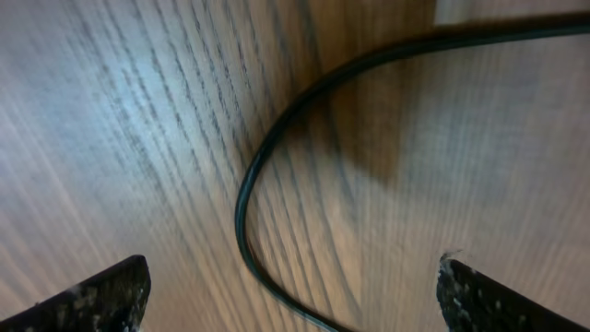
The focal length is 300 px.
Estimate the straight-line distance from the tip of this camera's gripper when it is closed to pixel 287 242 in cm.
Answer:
4.5

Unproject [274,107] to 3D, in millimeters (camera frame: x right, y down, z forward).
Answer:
(-8, -21, 108)

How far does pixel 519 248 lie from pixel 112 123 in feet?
0.59

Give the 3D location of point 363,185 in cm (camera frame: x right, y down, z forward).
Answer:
(2.7, 0.8, 12.1)

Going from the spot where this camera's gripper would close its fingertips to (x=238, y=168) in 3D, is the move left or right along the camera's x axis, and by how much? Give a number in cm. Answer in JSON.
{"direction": "left", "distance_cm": 2.2}

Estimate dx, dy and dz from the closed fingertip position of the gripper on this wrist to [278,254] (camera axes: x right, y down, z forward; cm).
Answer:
(-0.7, 0.8, 4.9)

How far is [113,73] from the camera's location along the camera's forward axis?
0.346 feet

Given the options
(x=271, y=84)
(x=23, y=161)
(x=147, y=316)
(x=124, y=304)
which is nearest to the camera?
(x=124, y=304)

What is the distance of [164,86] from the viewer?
0.350ft

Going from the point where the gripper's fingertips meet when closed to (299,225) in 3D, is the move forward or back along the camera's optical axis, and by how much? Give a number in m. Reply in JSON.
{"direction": "forward", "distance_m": 0.039}

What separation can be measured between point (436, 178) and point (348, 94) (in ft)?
0.16

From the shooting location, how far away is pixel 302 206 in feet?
0.42

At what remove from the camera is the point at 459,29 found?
0.09 m

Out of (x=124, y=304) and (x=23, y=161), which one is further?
(x=23, y=161)

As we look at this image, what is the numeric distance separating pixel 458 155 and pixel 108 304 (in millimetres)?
121

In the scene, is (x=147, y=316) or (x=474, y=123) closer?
(x=474, y=123)

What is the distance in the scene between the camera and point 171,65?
103mm

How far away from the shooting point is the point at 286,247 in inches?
5.57

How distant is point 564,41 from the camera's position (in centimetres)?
9.1

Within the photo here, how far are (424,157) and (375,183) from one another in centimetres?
2.1

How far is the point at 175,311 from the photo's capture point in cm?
17.3

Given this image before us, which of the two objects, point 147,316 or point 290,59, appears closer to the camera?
point 290,59

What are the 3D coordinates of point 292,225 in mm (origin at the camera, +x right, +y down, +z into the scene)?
(-1, 26, 134)

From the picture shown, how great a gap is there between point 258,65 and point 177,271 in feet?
0.38

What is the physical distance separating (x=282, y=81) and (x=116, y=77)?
0.06m

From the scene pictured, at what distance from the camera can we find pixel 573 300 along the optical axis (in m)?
0.15

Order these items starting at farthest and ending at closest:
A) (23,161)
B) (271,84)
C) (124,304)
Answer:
1. (23,161)
2. (271,84)
3. (124,304)
